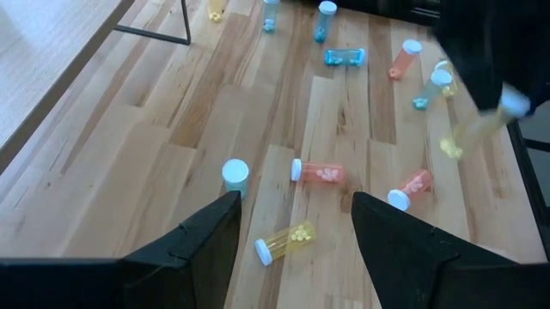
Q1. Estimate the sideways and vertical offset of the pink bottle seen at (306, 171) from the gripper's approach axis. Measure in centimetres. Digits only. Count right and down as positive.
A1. 2.5, 8.0

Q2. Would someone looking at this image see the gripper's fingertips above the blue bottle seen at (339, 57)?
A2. No

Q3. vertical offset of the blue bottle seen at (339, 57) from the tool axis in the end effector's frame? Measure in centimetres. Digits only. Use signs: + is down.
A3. -5.4

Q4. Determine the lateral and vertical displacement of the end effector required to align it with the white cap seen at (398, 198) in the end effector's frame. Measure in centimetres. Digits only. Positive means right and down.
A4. 13.5, 10.6

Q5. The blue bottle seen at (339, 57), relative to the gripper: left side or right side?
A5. right

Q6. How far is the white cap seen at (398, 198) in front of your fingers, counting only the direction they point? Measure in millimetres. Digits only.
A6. 201

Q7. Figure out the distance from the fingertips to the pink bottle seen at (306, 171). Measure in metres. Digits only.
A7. 0.239

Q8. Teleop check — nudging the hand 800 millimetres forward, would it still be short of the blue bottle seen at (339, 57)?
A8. No

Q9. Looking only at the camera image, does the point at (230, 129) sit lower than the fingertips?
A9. No

